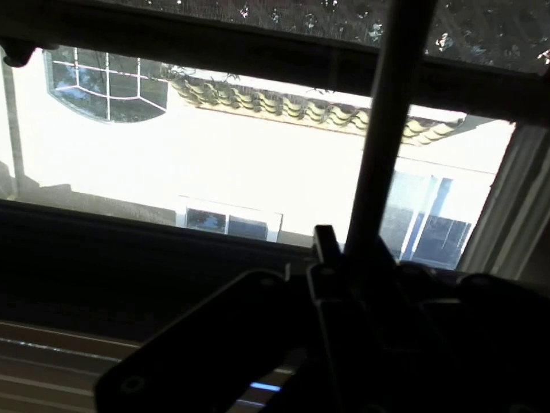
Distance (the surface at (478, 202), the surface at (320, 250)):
25.3 cm.
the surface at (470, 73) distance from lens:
27.1 cm.
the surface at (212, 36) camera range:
26.5 cm.
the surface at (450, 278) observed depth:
25.5 cm.
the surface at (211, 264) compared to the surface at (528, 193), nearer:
The surface at (211, 264).
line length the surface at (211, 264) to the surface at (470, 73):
20.2 cm.
